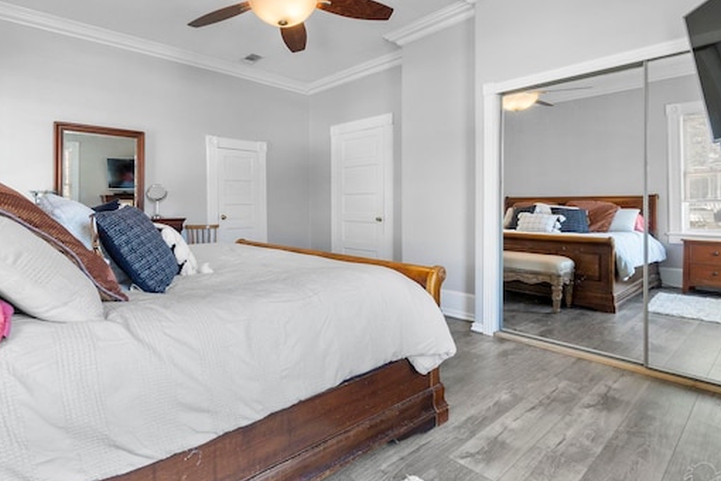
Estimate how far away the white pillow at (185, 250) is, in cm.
207.8
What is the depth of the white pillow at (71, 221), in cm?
176.7
